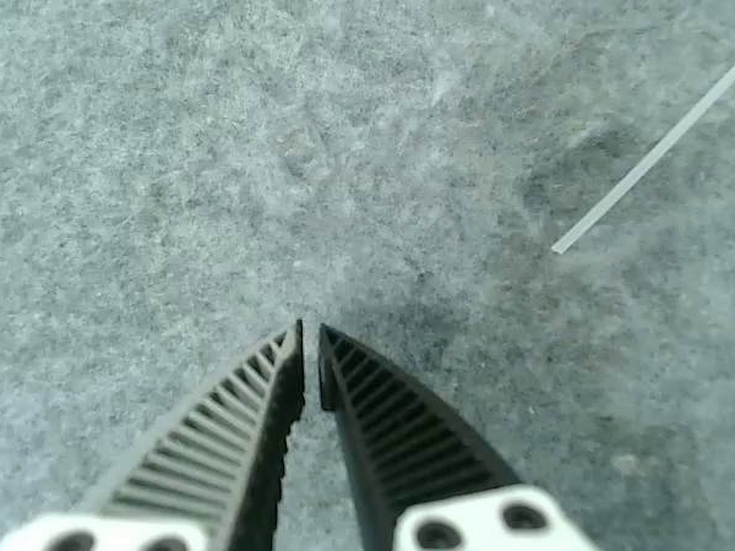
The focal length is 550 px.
Prompt: From where this photo was taken, how far away is the spot at pixel (145, 156)? Round it. Say it as you would aloud.
Response: Sixteen centimetres.

Prompt: Looking at this photo, what's the depth of the spot at pixel (27, 404)? Round it. Say it as you would aloud.
Response: Fourteen centimetres.

Prompt: Need depth of the spot at pixel (723, 80) from the camera. Round it. Say it as you would aloud.
Response: Fifteen centimetres.

Prompt: Could you estimate how far the spot at pixel (90, 364) is from the camera? Round it. Say it as you would aloud.
Response: Fifteen centimetres.

Prompt: what is distance of the spot at pixel (363, 326) to the camera
Round it. Say it as you would aloud.
Response: Fourteen centimetres.

